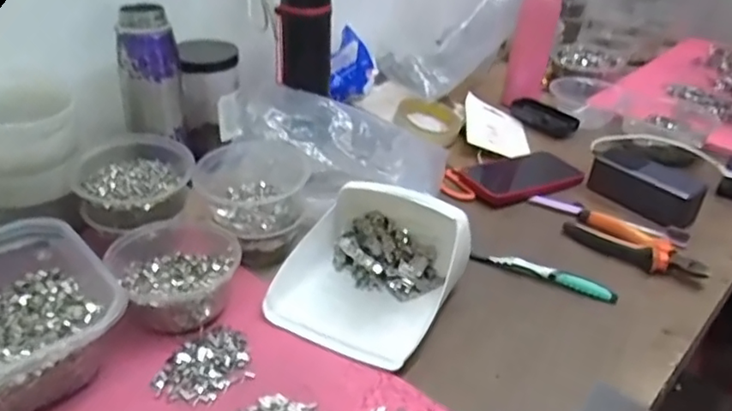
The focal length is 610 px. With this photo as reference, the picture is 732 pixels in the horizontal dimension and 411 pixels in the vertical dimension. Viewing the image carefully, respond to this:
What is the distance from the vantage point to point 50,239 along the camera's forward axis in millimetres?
533

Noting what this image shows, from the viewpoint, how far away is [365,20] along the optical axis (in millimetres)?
1743

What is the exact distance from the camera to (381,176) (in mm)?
738

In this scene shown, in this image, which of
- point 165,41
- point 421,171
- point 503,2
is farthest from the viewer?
point 503,2

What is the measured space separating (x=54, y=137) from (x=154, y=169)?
0.318 ft

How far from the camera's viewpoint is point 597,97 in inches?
41.47

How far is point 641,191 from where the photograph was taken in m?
0.755

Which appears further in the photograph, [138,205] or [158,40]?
[158,40]

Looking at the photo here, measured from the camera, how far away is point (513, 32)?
3.614ft

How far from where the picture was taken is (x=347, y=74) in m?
0.908

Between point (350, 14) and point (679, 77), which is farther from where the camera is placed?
point (350, 14)

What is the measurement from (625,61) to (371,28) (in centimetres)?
76.8

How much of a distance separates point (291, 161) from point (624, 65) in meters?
0.799

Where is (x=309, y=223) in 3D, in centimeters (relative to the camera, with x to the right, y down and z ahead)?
(-6.4, 2.0, 68.8)

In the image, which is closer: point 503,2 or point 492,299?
point 492,299

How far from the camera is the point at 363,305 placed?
0.581 m

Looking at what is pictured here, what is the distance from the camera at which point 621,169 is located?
0.774 metres

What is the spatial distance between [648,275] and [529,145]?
0.985ft

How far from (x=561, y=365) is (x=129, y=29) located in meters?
0.541

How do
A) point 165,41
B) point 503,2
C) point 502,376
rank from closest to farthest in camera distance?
point 502,376 < point 165,41 < point 503,2

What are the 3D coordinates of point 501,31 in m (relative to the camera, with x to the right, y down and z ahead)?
(0.243, -0.314, 1.100)

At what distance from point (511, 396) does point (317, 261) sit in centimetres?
22.5

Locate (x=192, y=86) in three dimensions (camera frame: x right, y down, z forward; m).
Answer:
(-0.222, -0.153, 0.776)
